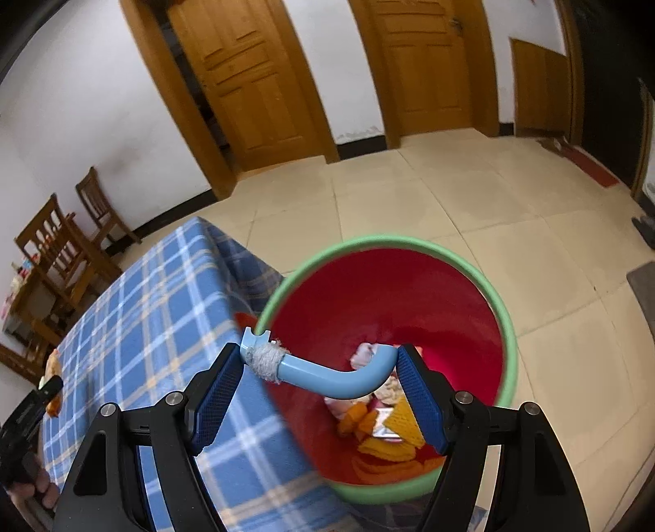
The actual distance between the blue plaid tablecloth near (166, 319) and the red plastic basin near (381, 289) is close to 0.26 meters.
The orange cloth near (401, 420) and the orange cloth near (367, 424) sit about 0.05 meters from each other.
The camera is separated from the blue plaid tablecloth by 0.26 meters.
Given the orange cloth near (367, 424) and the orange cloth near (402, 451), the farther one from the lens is the orange cloth near (367, 424).
